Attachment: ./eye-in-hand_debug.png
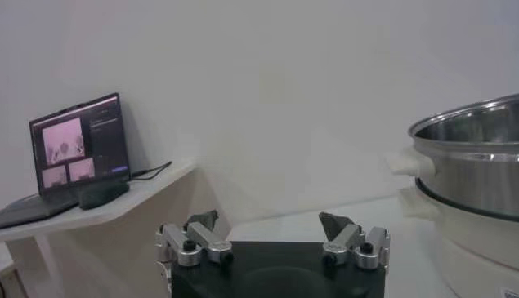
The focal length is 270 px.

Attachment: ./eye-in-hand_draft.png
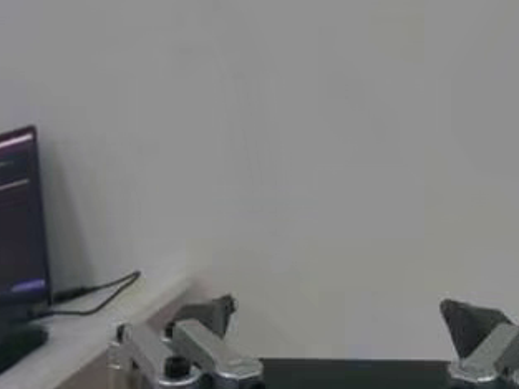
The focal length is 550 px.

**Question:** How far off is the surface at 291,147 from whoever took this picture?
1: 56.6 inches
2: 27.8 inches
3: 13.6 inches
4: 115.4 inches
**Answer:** 2: 27.8 inches

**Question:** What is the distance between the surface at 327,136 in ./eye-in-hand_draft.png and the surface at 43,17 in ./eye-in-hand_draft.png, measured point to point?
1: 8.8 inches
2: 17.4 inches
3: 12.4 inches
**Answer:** 2: 17.4 inches

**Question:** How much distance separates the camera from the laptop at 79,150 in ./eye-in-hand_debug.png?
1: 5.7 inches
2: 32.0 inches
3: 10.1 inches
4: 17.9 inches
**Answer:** 2: 32.0 inches

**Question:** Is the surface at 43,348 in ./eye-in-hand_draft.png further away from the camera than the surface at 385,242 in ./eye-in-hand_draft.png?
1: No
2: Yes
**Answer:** 1: No

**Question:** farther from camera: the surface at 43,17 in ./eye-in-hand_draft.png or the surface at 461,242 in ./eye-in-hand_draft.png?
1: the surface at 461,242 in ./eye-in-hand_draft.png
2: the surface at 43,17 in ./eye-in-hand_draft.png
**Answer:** 2: the surface at 43,17 in ./eye-in-hand_draft.png

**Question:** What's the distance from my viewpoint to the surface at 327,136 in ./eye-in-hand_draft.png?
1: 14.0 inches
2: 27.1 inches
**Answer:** 2: 27.1 inches

